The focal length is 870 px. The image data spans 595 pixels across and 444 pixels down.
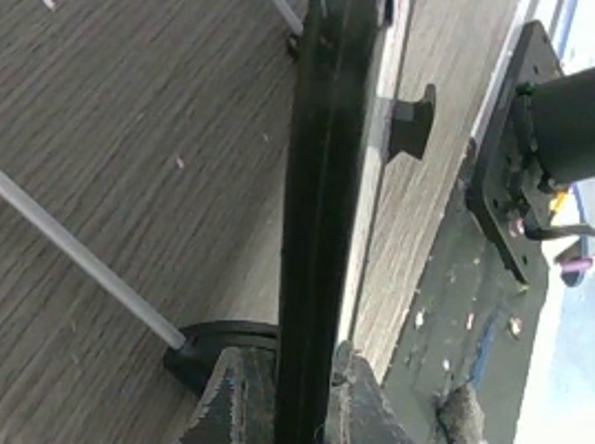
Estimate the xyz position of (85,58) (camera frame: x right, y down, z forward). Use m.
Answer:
(-0.061, -0.047, 0.255)

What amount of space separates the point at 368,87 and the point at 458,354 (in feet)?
1.167

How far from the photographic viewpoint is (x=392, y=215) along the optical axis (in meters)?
0.384

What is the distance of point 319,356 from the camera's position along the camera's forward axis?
0.278 ft

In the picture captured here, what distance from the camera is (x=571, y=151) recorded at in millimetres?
493

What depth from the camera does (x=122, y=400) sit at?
23.7 cm

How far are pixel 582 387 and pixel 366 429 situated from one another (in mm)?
466

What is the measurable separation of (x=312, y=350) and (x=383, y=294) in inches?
11.17

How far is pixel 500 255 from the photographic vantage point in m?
0.467

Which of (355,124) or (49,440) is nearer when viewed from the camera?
(355,124)

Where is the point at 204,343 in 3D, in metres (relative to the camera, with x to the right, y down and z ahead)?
(-0.027, 0.036, 0.256)

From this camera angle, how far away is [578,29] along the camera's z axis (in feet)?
2.241

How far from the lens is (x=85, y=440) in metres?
0.224

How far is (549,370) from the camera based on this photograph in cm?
49.2

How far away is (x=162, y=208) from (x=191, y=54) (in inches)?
2.36

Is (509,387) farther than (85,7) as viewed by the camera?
Yes

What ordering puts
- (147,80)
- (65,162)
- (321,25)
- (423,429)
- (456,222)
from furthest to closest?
(456,222), (423,429), (147,80), (65,162), (321,25)

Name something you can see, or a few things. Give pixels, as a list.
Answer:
- wire stand [27, 199]
